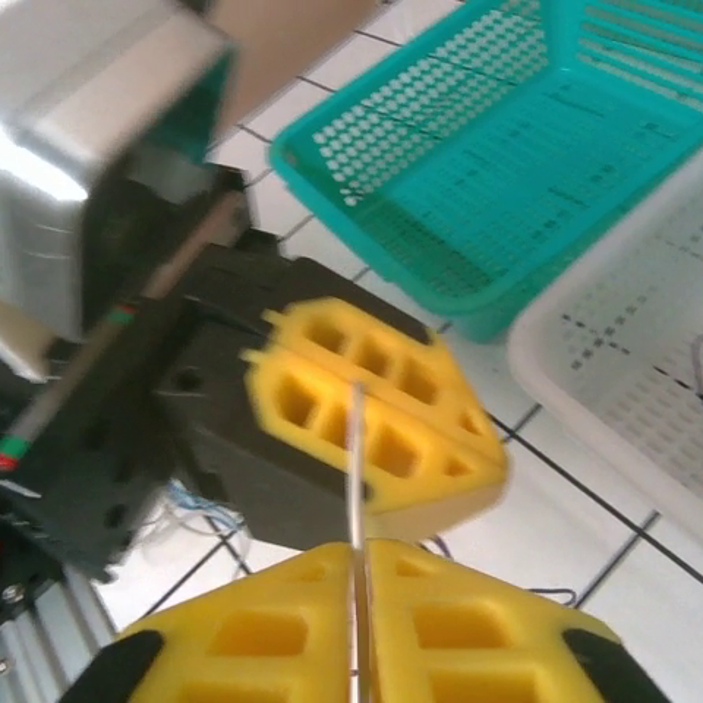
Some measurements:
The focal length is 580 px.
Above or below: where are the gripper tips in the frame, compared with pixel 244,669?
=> In the frame, the gripper tips are above pixel 244,669.
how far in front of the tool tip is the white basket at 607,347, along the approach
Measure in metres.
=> 0.307 m from the fingertips.
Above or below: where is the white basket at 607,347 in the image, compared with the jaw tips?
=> The white basket at 607,347 appears above the jaw tips in the image.
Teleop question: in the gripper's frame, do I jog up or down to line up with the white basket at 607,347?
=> In the tool frame, the vertical direction toward the white basket at 607,347 is down.
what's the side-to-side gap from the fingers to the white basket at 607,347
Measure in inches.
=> 7.2 in right to line up with the white basket at 607,347.
